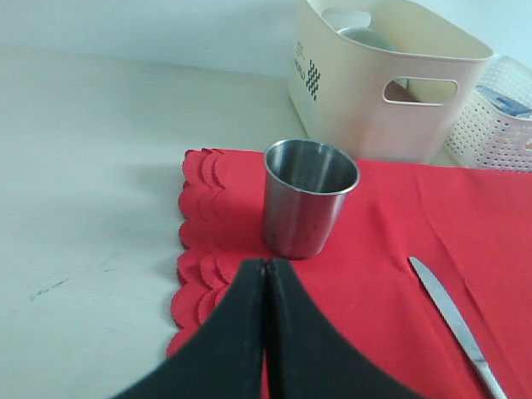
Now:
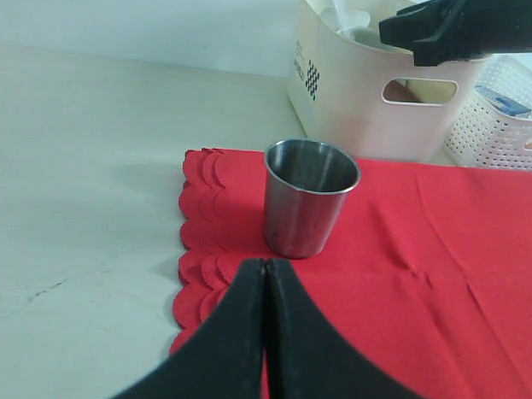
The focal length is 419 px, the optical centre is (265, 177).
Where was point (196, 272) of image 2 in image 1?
[195, 272]
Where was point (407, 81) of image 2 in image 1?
[408, 81]
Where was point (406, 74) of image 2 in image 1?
[407, 74]
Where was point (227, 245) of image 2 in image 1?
[226, 245]
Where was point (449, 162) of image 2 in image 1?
[450, 162]
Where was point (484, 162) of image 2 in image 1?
[485, 162]
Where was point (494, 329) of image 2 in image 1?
[493, 330]
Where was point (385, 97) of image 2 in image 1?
[386, 97]
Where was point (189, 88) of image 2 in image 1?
[189, 87]
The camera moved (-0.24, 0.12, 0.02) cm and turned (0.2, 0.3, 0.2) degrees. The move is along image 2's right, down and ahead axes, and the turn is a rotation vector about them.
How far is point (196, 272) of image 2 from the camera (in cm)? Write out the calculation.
Same point in image 1: (195, 272)
Lens distortion: small
With the camera's turn undone = (195, 272) rotated by (-0.2, -0.3, -0.2) degrees = (193, 274)
Shift in x = 193 - 196 = -3 px, too small to triangulate
Depth by eye ≈ 32.8 cm
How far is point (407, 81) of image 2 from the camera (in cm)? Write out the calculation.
Same point in image 1: (408, 81)
Lens distortion: small
With the camera's turn undone = (408, 81) rotated by (-0.2, -0.3, -0.2) degrees = (405, 82)
Shift in x = 405 - 407 = -2 px, too small to triangulate
Depth by eye ≈ 47.8 cm
